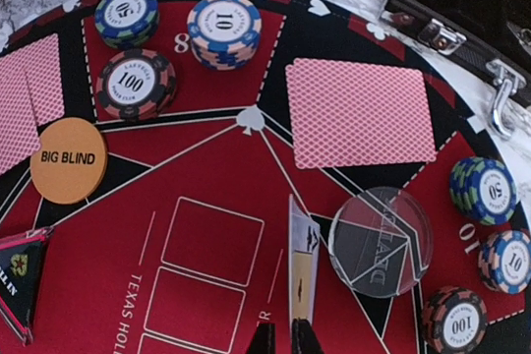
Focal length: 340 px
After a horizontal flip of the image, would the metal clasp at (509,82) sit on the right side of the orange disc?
no

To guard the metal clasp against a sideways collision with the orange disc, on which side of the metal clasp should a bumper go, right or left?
left

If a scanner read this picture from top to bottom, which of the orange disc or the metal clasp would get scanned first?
the metal clasp

